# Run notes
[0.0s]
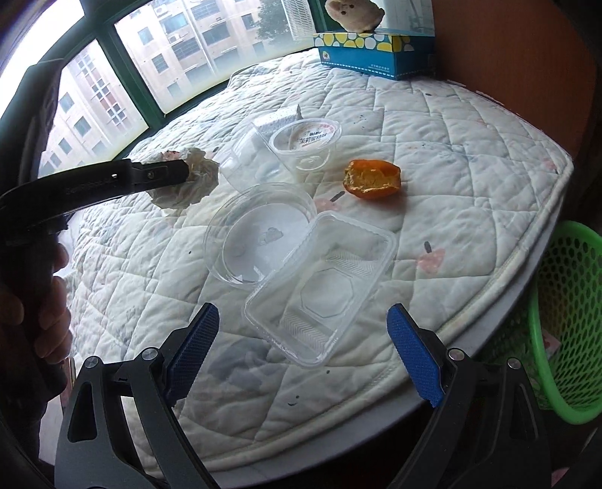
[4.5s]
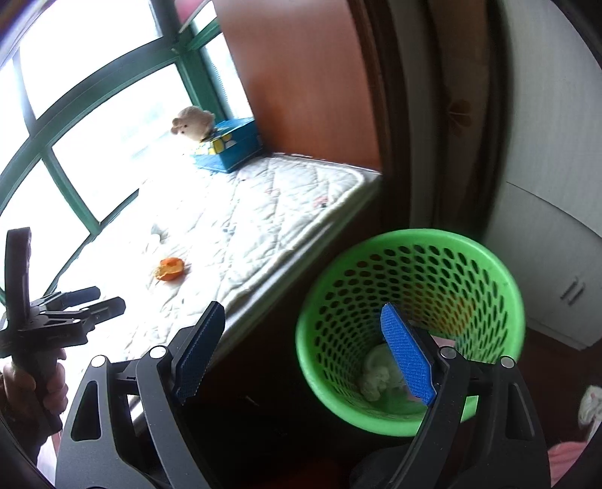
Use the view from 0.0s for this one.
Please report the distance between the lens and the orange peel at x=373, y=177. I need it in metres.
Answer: 0.169
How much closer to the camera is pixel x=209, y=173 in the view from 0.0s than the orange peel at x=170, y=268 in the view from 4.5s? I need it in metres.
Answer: 0.117
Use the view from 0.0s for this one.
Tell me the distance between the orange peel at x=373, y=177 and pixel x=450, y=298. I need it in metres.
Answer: 0.105
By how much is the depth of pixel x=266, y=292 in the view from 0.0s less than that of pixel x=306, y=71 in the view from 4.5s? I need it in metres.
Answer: 0.126
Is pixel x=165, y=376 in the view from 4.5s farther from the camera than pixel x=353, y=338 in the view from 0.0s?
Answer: no
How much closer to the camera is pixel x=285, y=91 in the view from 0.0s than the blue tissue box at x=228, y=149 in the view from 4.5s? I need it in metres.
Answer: 0.088
